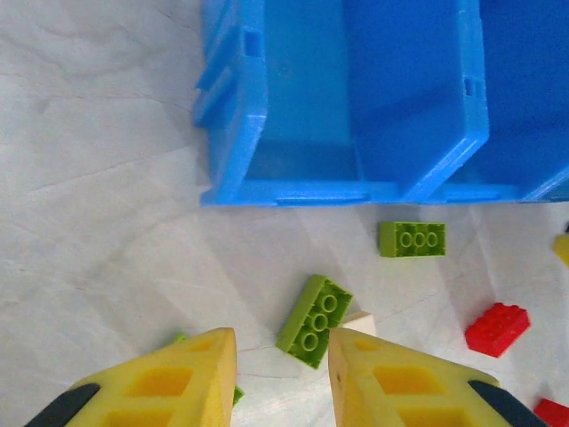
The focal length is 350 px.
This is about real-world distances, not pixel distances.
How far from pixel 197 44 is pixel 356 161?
0.517 ft

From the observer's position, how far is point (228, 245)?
10.10 inches

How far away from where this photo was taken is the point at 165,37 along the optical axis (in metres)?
0.244

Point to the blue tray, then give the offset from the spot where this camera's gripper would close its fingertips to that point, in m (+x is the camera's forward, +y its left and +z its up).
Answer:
(267, 191), offset (0.118, 0.008, 0.049)

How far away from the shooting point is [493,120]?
35.6 cm

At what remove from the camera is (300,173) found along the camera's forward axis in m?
0.284

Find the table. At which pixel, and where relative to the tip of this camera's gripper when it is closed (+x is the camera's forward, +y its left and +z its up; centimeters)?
[107,222], offset (13.0, 11.1, 3.0)

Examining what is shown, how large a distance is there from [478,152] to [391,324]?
0.676 feet

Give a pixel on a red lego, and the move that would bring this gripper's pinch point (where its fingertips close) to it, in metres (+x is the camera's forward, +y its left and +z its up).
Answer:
[496,329], offset (0.257, -0.219, -0.081)

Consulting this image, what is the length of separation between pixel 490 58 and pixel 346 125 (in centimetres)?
18.4

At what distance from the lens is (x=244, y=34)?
0.152 meters

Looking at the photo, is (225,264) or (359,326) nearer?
(225,264)

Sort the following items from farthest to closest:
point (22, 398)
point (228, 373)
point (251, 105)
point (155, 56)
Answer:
point (155, 56) > point (22, 398) > point (251, 105) > point (228, 373)

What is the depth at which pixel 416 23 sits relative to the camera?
9.63 inches

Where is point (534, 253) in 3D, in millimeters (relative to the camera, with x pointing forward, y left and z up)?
(427, -316, -49)

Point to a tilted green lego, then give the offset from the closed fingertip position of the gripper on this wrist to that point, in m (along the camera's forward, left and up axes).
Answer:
(314,320), offset (0.168, -0.025, -0.044)

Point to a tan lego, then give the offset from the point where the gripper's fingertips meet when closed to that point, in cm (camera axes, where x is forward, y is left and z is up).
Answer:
(359, 320), offset (19.4, -6.5, -5.2)

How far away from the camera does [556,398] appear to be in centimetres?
43.0

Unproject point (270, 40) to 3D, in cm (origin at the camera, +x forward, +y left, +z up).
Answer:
(28.1, 0.7, 14.1)

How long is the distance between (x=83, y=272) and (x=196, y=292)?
0.238 ft

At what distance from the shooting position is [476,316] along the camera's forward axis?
14.70 inches

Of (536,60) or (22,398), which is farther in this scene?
(536,60)
